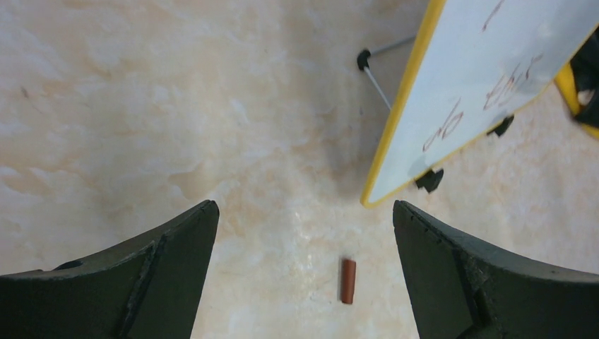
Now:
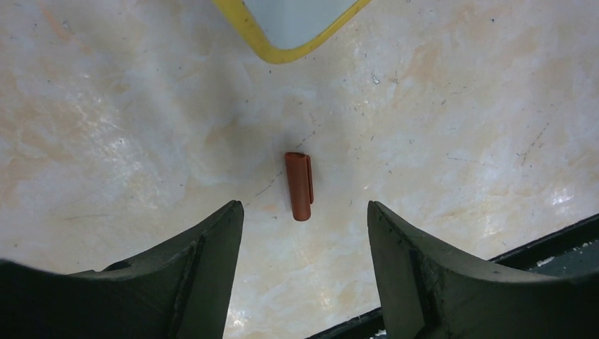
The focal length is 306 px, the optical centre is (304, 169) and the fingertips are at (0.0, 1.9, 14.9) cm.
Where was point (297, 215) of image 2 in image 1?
[345, 299]
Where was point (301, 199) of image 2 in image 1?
[349, 288]
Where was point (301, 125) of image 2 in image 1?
[352, 246]
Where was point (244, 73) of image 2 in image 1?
[333, 213]
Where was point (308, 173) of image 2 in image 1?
[354, 273]
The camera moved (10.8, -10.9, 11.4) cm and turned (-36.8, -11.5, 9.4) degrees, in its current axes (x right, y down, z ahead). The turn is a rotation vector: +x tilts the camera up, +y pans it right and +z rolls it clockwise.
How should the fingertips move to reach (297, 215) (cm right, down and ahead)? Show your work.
Match in image 1: (345, 299)
Lens distortion: small
Without the rotation = (345, 299) rotated by (36.8, 11.5, -9.4) degrees = (413, 81)
Parallax in y = 81 − 215 = -134 px
Pixels from centre = 81 − 169 = -88 px
Depth = (focal length × move down − pixels from centre × move ahead) ÷ parallax = (306 × (-10.9) − (-88) × 11.4) ÷ (-134) = (-3335.4 − (-1003.2)) ÷ (-134) = -2332.2 ÷ (-134) = 17.4 cm
Right of the camera = (x − centre x) × depth ÷ focal length = (297 − 304) × 17.4 ÷ 306 = -0.4 cm
Down from the camera = (y − centre y) × depth ÷ focal length = (215 − 169) × 17.4 ÷ 306 = 2.6 cm
From the fingertips = (right, down, depth) − fingertips = (-0.4, 2.6, 17.4) − (0.0, 1.9, 14.9) = (-0.4, 0.7, 2.5) cm
Would closing now pinch that exact spot? no
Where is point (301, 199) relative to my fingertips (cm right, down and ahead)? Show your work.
Match in image 1: (349, 288)
Lens distortion: small
Without the rotation = (349, 288) rotated by (36.8, 11.5, -9.4) degrees = (417, 70)
Parallax in y = 70 − 199 = -129 px
Pixels from centre = 70 − 169 = -99 px
Depth = (focal length × move down − pixels from centre × move ahead) ÷ parallax = (306 × (-10.9) − (-99) × 11.4) ÷ (-129) = (-3335.4 − (-1128.6)) ÷ (-129) = -2206.8 ÷ (-129) = 17.1 cm
Right of the camera = (x − centre x) × depth ÷ focal length = (301 − 304) × 17.1 ÷ 306 = -0.2 cm
Down from the camera = (y − centre y) × depth ÷ focal length = (199 − 169) × 17.1 ÷ 306 = 1.7 cm
From the fingertips = (right, down, depth) − fingertips = (-0.2, 1.7, 17.1) − (0.0, 1.9, 14.9) = (-0.2, -0.2, 2.2) cm
Would closing now pinch that exact spot? no
